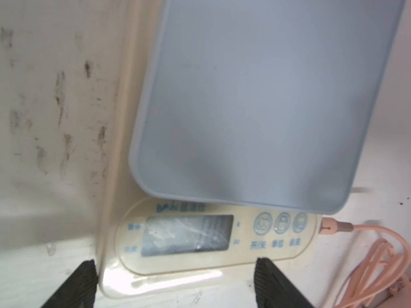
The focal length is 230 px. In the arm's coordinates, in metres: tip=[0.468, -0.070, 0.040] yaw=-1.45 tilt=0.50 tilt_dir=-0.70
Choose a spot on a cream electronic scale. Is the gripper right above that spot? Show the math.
Cream electronic scale: pixel (207, 258)
Going straight down, the gripper lands at: (170, 257)
Gap right in the image ≈ 0.019 m
Gap up in the image ≈ -0.006 m
Image right, in the arm's axes = (cos(yaw), sin(yaw)) = (cos(-1.45), sin(-1.45)) = (0.121, -0.993)
Image up, in the arm's axes = (-sin(yaw), cos(yaw)) = (0.993, 0.121)
Move = gap right × image right + gap up × image up = 0.019 × (0.121, -0.993) + (-0.006) × (0.993, 0.121) = (-0.004, -0.020) m
New position = tip + move = (0.468, -0.070) + (-0.004, -0.020) = (0.464, -0.090) m
Distance to move = √((-0.004)² + (-0.020)²) = 0.02040 m
Lined up (within 0.02 m)? 0.02040 ≥ 0.02, so no
